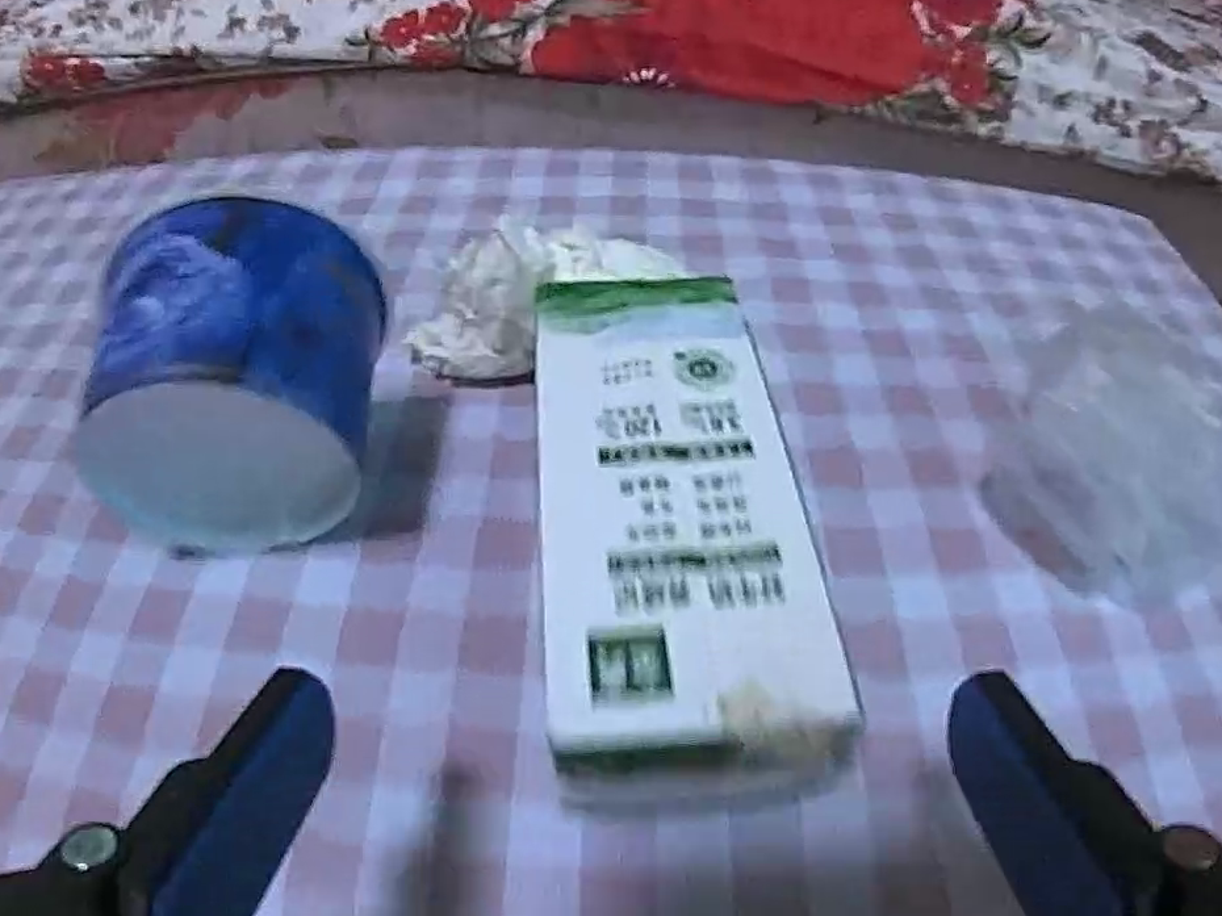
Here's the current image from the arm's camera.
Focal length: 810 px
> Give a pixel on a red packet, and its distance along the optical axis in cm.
I can't spot any red packet.
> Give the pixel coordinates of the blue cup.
column 229, row 373
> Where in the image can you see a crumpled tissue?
column 511, row 295
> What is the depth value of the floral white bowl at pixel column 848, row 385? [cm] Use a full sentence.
I don't see a floral white bowl.
